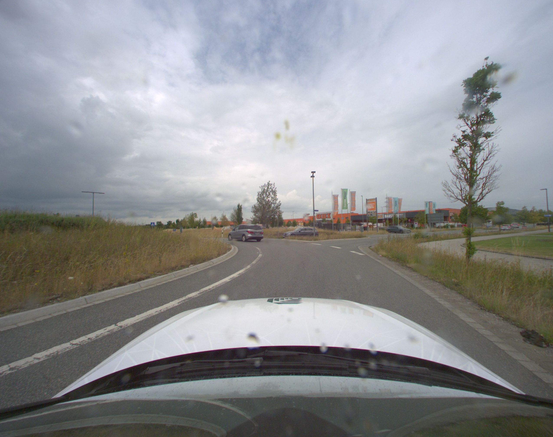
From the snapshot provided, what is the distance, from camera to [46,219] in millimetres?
9434

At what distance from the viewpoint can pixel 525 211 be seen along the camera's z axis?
4531cm

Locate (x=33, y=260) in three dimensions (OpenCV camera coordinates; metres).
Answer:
(-6.56, 1.12, 5.83)

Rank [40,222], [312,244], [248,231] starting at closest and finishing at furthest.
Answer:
[40,222]
[312,244]
[248,231]

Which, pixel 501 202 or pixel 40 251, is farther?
pixel 501 202

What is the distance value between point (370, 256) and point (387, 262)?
156 centimetres

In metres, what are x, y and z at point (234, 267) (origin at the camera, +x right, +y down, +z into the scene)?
(-1.45, 1.68, 7.30)

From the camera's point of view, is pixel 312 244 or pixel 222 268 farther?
pixel 312 244

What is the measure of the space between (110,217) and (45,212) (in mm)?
2601

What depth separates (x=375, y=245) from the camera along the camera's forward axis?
12902 millimetres

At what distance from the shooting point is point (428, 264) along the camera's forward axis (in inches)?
270

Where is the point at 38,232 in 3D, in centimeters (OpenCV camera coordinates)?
(-978, 55, 889)

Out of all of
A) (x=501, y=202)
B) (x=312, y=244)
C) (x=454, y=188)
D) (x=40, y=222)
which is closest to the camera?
(x=454, y=188)

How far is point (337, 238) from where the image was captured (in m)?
22.6

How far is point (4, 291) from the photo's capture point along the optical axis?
173 inches

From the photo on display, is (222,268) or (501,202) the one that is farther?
(501,202)

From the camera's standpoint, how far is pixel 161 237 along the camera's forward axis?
1192 centimetres

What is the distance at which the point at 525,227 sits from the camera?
4526 centimetres

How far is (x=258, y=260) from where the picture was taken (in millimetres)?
8865

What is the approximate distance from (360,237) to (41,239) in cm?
2545

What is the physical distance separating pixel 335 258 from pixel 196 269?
5.70 metres

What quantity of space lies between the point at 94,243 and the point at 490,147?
12798 millimetres

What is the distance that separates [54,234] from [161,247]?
3.54 metres
